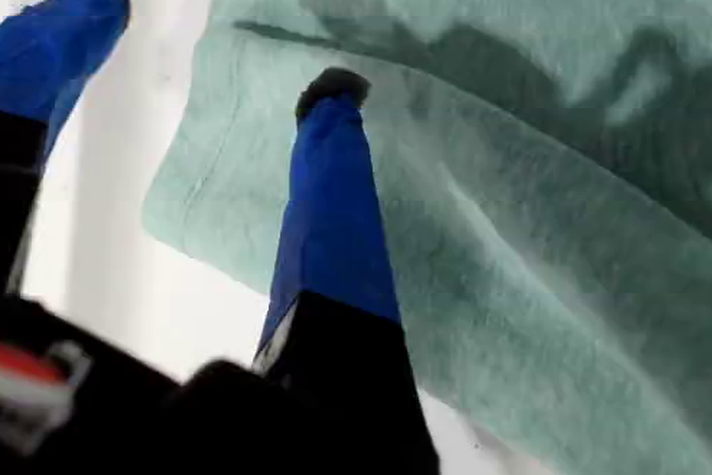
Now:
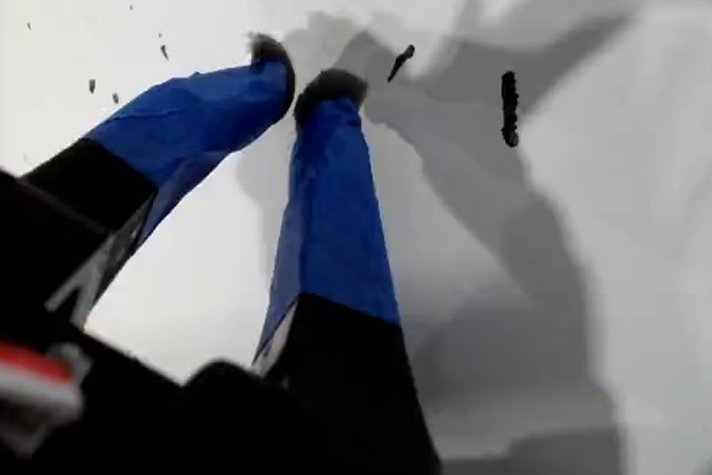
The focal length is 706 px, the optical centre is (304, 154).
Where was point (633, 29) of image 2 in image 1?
out of view
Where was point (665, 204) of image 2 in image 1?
out of view
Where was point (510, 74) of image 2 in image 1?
out of view
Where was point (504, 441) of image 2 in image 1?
out of view
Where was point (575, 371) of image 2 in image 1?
out of view
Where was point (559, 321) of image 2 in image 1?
out of view
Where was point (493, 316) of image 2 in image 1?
out of view
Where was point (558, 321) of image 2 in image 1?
out of view
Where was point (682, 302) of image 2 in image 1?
out of view
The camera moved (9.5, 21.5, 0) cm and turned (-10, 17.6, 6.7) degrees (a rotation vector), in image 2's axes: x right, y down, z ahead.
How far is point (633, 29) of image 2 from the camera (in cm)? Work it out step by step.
Same point in image 1: out of view, so can't triangulate
Estimated depth ≈ 15.2 cm
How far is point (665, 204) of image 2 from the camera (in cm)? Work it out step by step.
Same point in image 1: out of view, so can't triangulate
Estimated depth ≈ 15.8 cm
